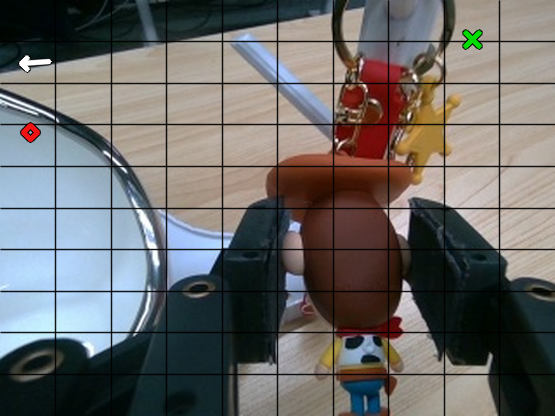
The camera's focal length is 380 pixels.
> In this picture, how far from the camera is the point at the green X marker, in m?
0.35
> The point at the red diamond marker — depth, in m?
0.13
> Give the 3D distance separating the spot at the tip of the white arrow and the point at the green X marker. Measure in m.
1.70
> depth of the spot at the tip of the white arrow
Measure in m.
1.52
